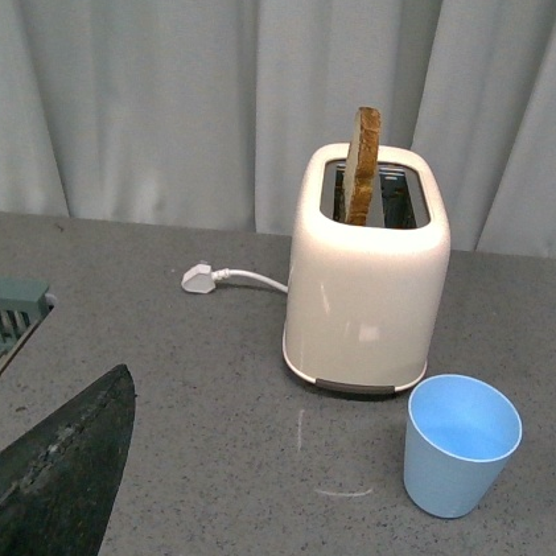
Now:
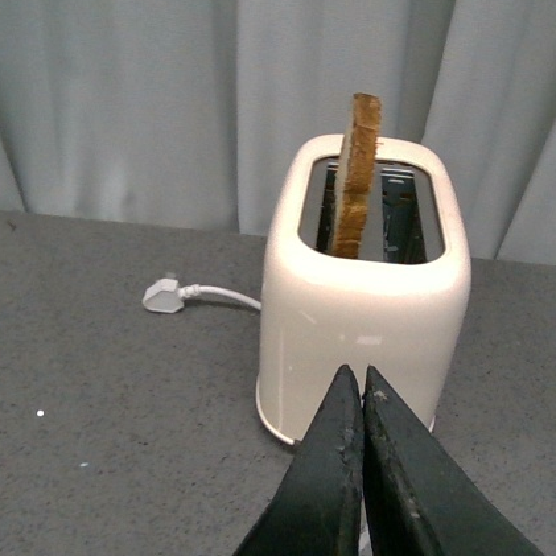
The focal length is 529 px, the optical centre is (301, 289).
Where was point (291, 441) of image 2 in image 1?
[313, 380]
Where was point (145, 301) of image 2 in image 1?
[184, 283]
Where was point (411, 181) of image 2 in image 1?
[403, 178]
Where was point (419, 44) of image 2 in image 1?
[406, 71]
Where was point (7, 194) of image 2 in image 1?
[54, 202]
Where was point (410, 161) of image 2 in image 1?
[401, 162]
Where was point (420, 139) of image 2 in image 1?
[409, 147]
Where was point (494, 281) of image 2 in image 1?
[474, 268]
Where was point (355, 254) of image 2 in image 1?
[364, 223]
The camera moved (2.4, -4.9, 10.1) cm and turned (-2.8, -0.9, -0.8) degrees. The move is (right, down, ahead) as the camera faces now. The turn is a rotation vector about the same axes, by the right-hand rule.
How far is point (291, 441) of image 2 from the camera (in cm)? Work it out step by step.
Match in image 1: (313, 380)
Lens distortion: small
With the camera's turn undone = (313, 380) rotated by (2.8, 0.9, 0.8) degrees = (320, 354)
Disparity in y = 354 - 441 = -87 px
Pixels from centre = 354 - 289 = 65 px
Depth = (focal length × move down - pixels from centre × move ahead) / disparity = (529 × (-4.9) - 65 × 10.1) / (-87) = (-2592.1 - 656.5) / (-87) = -3248.6 / (-87) = 37.3 cm
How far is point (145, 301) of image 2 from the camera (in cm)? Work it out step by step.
Match in image 1: (184, 283)
Lens distortion: small
With the camera's turn undone = (184, 283) rotated by (2.8, 0.9, 0.8) degrees = (193, 256)
Disparity in x = 193 - 145 = 48 px
Pixels from centre = 193 - 301 = -108 px
Depth = (focal length × move right - pixels from centre × move ahead) / disparity = (529 × 2.4 - (-108) × 10.1) / 48 = (1269.6 - (-1090.8)) / 48 = 2360.4 / 48 = 49.2 cm
